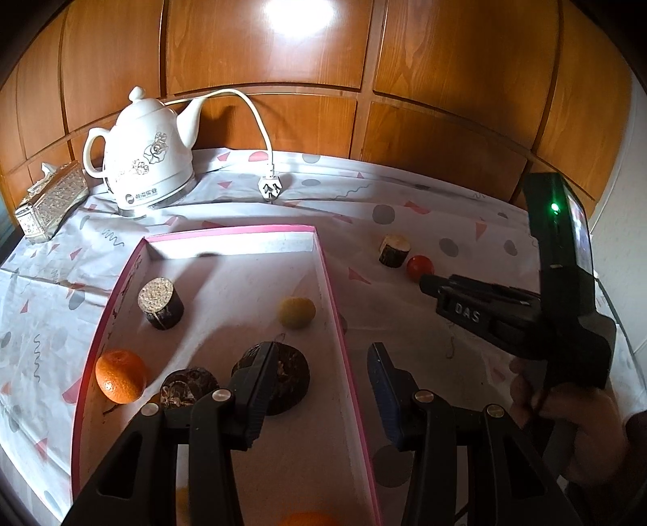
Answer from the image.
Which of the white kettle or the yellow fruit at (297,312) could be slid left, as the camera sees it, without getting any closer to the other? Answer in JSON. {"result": "the white kettle"}
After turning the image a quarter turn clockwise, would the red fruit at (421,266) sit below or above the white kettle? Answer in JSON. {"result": "below"}
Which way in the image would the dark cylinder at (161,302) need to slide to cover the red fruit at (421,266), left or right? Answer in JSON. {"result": "right"}
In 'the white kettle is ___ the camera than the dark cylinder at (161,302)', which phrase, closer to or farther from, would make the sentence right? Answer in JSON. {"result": "farther from"}
